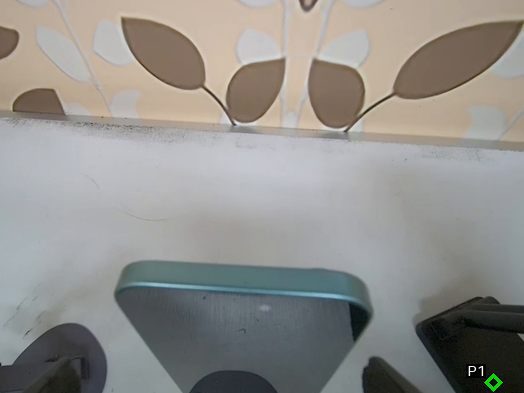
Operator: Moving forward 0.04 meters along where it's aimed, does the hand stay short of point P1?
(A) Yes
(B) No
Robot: A
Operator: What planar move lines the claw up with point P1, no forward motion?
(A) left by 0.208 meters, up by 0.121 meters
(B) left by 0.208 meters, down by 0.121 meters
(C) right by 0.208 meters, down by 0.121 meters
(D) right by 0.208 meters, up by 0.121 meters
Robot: C
